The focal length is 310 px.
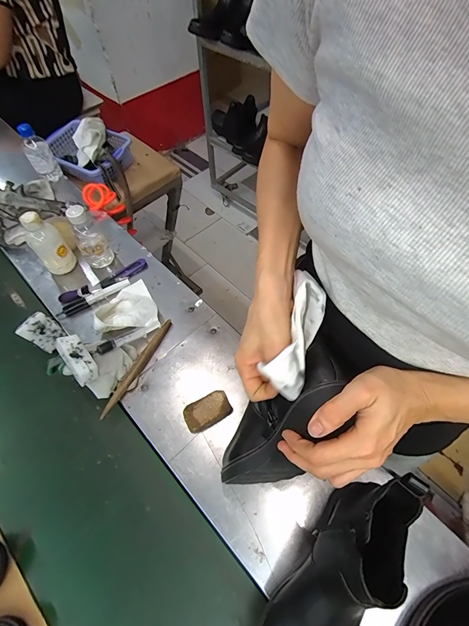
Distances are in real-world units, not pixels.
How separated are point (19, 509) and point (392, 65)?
0.663m

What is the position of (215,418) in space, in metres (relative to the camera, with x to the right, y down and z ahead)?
(-0.030, 0.165, 0.484)

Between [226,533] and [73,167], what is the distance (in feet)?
3.105

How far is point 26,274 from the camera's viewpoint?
645 millimetres

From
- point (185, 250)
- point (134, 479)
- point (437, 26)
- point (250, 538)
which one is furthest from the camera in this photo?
point (185, 250)

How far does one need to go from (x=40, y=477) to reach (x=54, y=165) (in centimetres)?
73.6

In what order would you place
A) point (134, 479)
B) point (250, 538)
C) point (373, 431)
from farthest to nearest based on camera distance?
point (134, 479) → point (250, 538) → point (373, 431)

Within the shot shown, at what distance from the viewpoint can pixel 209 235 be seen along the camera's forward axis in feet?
6.087

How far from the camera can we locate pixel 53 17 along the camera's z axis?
44.82 inches

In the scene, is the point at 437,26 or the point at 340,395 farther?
the point at 340,395

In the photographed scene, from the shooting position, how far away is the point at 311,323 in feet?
1.070

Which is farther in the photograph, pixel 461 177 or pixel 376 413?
pixel 376 413

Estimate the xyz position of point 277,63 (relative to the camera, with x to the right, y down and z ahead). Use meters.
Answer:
(0.036, -0.208, 0.258)

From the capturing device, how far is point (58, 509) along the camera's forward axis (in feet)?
1.528

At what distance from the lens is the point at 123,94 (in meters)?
1.809

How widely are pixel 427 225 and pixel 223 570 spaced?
487 mm

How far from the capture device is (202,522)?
0.445 metres

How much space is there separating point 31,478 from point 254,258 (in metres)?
1.426

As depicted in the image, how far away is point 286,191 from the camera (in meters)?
0.351

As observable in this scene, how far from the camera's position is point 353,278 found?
0.251m

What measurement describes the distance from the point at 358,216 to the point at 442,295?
0.069 meters

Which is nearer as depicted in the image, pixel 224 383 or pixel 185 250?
pixel 224 383

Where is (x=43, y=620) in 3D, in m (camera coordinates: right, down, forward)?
(-0.244, 0.391, 0.394)
